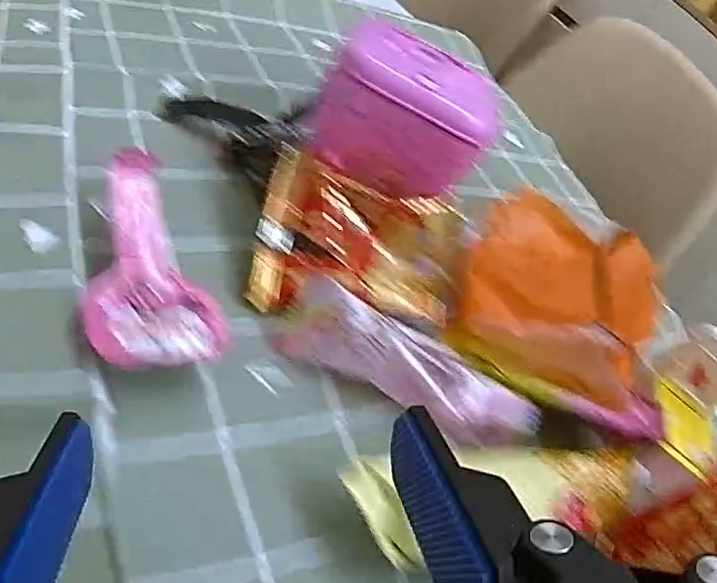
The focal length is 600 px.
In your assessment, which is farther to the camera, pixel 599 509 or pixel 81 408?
pixel 599 509

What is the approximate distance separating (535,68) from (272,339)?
889mm

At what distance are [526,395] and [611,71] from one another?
0.815 meters

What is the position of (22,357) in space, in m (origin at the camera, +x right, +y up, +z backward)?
(-0.116, -0.024, -0.185)

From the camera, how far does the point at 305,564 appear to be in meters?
0.191

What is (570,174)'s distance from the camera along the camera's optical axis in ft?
1.686

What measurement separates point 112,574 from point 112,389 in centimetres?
6.7

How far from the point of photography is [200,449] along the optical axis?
20.0 centimetres

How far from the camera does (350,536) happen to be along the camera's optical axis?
0.676 ft

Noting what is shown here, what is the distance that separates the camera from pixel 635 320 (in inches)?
11.63

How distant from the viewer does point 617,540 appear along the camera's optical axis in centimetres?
24.7

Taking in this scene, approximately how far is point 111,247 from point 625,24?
0.953 m

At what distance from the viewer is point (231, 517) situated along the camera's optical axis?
189mm

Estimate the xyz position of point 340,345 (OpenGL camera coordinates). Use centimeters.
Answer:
(-0.7, -2.1, -23.8)

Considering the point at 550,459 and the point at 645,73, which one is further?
the point at 645,73

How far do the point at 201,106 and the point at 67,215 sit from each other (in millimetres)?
113

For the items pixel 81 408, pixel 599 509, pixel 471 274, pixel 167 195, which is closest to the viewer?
pixel 81 408

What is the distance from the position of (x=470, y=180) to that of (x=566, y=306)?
0.150 meters

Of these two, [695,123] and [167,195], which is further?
[695,123]

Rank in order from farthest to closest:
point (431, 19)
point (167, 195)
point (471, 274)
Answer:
point (431, 19)
point (471, 274)
point (167, 195)

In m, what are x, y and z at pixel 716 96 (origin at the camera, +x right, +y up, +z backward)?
(0.587, 0.296, -0.801)

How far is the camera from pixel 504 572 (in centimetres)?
7.5

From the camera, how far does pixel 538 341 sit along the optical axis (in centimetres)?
26.6
